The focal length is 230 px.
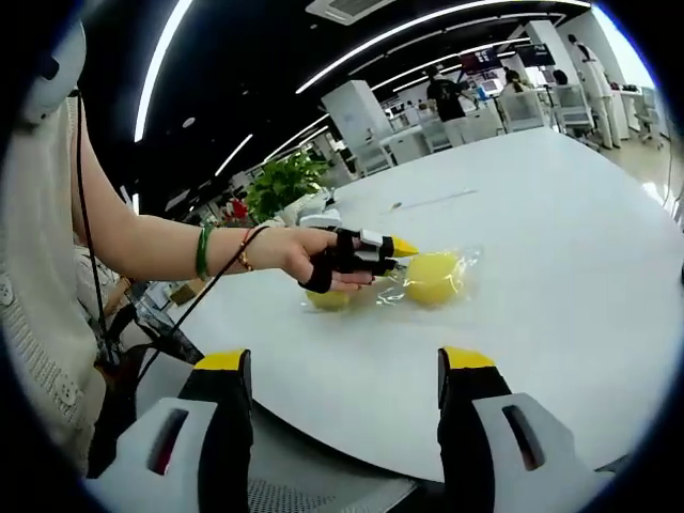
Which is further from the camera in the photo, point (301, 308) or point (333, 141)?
point (333, 141)

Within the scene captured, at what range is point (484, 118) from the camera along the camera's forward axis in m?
2.128

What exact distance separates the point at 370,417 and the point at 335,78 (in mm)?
6163

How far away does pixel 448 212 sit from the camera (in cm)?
46.8

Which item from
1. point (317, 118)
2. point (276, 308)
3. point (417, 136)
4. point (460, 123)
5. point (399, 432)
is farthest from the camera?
point (317, 118)

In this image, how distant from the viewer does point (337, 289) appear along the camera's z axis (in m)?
0.324

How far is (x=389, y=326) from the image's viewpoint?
29.5cm

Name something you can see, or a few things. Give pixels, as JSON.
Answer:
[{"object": "round white table", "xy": [556, 267]}]

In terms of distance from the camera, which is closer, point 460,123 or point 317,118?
point 460,123

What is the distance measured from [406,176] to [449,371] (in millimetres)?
911

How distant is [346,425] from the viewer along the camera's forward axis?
195 mm

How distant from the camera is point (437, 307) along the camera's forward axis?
27.7 centimetres

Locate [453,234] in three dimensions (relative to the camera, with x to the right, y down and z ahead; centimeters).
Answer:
(20.8, -3.5, 39.1)

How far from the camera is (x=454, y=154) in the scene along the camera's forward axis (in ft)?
2.728

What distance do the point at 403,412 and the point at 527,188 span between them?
496 millimetres

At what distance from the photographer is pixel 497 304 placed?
0.224 m

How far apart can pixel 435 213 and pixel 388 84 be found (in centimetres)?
666.2

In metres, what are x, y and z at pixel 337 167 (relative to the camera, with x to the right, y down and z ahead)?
(-0.169, -2.178, 5.430)
